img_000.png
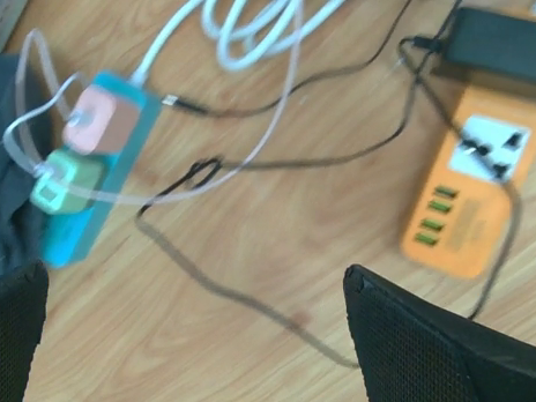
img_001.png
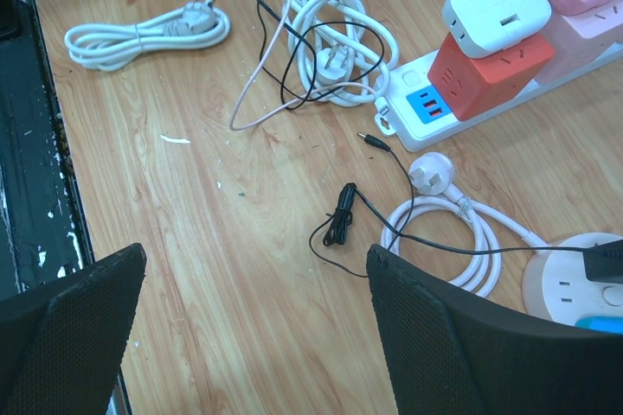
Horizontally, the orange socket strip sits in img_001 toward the right.
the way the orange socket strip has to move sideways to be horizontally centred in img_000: left.
